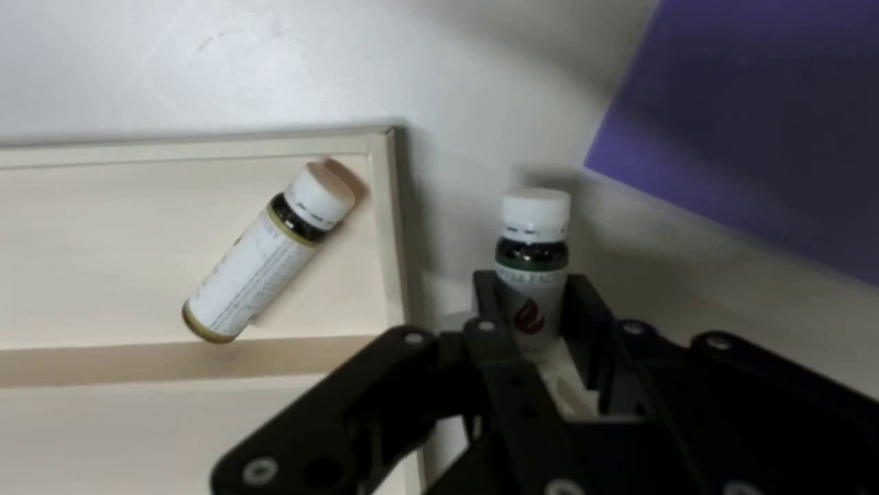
Can you confirm whether the white-capped bottle is narrower than 0.05 metres?
[1] No [2] Yes
Answer: [2]
Which horizontal direction in the frame leads the box seen at (394, 227) to the white-capped bottle?
[1] right [2] left
Answer: [2]
